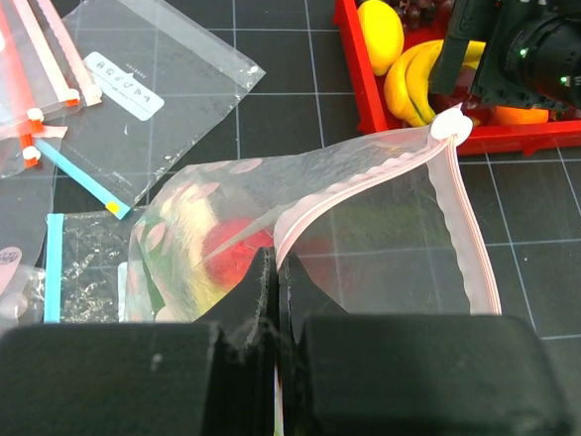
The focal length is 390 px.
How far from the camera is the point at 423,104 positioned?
0.444m

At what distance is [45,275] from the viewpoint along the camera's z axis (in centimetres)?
39.1

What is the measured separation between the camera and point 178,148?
457 millimetres

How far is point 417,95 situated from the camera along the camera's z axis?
444 millimetres

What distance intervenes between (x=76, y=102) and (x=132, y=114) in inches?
2.55

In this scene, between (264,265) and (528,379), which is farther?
(264,265)

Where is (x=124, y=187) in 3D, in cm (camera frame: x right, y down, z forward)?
(-18.6, -3.4, 43.3)

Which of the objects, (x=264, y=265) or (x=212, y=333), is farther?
(x=264, y=265)

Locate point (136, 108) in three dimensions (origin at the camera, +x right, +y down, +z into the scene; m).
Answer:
(-0.188, -0.134, 0.469)

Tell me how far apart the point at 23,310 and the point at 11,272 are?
0.042 m

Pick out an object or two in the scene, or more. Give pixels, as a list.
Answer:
- red apple (228, 254)

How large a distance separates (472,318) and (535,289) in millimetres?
492

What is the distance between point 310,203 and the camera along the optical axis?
0.131 metres

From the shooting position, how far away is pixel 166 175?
1.456ft

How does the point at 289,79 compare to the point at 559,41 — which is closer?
the point at 559,41

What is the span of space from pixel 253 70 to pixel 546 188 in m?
0.404

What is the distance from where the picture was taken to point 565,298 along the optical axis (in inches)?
17.48

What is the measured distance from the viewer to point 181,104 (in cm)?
47.7
